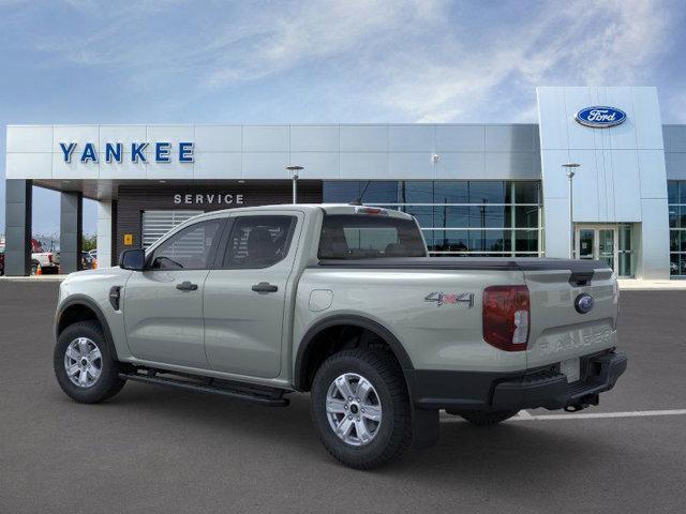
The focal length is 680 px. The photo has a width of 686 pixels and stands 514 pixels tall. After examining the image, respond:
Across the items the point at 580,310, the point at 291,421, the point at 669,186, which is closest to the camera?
the point at 580,310

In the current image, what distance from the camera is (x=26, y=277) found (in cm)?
3162

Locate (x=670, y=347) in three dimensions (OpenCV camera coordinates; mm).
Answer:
(4912, 1359, 10211)

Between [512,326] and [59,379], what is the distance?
15.0 feet

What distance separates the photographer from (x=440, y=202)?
103 ft

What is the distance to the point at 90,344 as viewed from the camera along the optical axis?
6.41 m

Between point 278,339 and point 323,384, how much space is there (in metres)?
0.52

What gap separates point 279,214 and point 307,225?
0.34 m

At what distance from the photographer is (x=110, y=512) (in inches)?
146

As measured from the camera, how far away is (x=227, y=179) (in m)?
30.6

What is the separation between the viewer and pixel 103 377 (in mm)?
6230

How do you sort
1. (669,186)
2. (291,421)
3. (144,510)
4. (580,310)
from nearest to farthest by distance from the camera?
1. (144,510)
2. (580,310)
3. (291,421)
4. (669,186)

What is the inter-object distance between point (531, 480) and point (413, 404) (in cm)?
90

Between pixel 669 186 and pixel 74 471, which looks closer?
pixel 74 471

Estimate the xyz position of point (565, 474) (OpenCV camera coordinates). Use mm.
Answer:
(1427, 1399, 4367)

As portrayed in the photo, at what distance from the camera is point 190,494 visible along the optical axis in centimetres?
398

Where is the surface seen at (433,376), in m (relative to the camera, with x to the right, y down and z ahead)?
(0.54, 0.72, 4.09)

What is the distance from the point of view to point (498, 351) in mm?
3930

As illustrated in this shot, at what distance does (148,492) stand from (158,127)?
28.3 meters

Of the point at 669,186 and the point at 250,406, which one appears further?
the point at 669,186

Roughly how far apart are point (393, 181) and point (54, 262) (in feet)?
64.4

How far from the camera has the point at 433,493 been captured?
4.05 m

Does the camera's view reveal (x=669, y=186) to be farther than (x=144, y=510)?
Yes
